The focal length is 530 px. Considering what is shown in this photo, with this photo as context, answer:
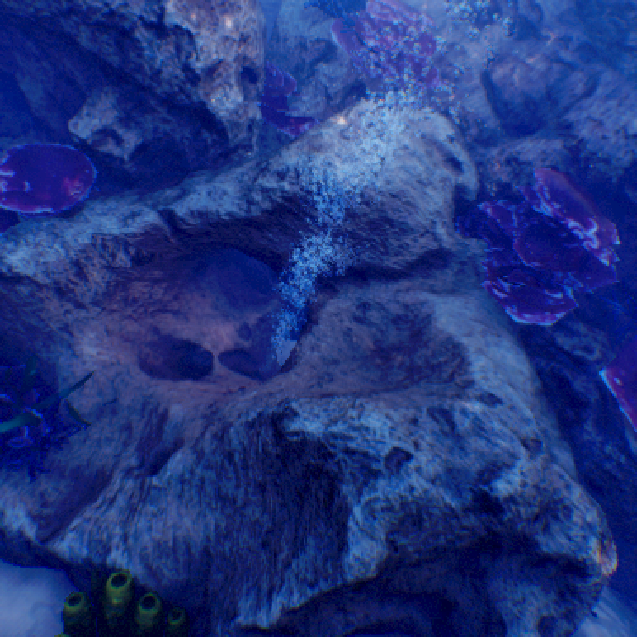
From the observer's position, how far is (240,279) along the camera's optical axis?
666 cm

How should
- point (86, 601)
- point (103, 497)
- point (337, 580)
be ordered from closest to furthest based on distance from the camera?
point (337, 580)
point (86, 601)
point (103, 497)

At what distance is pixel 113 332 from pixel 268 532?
2.54m

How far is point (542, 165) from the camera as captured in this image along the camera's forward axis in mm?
5572

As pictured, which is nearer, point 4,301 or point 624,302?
point 4,301

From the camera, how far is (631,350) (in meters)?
4.83

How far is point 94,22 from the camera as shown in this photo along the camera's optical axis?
4235 mm

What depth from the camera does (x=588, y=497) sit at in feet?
13.9

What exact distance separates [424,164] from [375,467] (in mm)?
2744

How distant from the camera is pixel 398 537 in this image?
3.41m

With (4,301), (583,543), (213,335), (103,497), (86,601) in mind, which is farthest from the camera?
(213,335)

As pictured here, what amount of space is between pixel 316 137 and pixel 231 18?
1.40 m

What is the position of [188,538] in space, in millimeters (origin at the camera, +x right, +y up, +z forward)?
(-904, -1484, 3904)

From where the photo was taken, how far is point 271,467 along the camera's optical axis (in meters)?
3.76

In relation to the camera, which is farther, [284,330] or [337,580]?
[284,330]

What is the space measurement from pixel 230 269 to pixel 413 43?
339 cm

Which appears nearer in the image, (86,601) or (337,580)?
(337,580)

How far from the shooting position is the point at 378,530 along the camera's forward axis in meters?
3.34

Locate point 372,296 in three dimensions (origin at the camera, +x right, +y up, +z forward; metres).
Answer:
(0.49, 0.24, 4.94)

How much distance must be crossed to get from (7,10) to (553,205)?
5219mm

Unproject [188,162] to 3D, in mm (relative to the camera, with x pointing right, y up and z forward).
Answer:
(-1337, 1625, 5224)

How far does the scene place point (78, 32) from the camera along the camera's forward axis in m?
4.33

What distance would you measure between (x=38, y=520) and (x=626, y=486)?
4.85 metres
